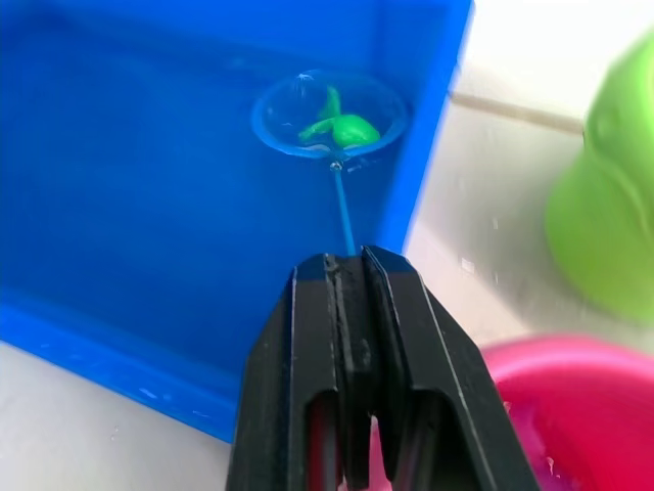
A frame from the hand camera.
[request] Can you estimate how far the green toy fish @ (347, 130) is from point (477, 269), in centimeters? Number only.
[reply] 9.3
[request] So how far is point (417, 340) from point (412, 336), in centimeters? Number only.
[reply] 0.1
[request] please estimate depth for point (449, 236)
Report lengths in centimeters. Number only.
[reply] 20.4
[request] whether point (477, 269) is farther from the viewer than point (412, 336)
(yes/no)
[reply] yes
